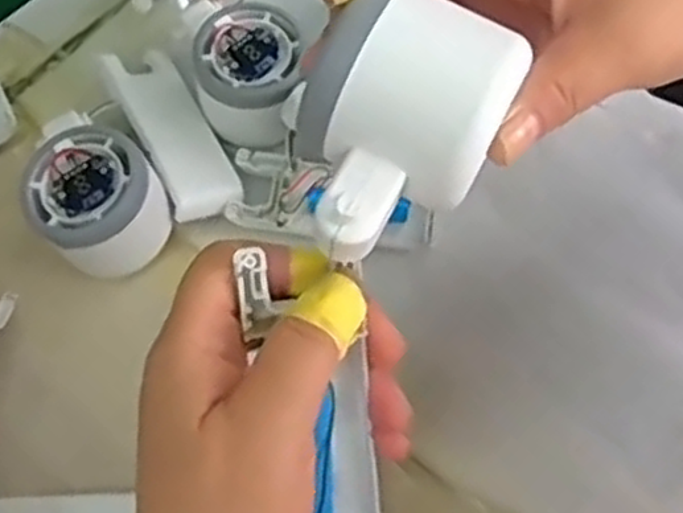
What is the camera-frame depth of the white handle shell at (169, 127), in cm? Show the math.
Opposite edges: (112, 54), (200, 221)
Physical size across the line of sight ~ 9.9 cm
Size in pixels = sqrt((200 - 112)**2 + (221 - 54)**2) = 189 px
Focal length ~ 920 px
Depth = focal length * physical size / size in pixels = 920 * 9.9 / 189 = 48.2 cm
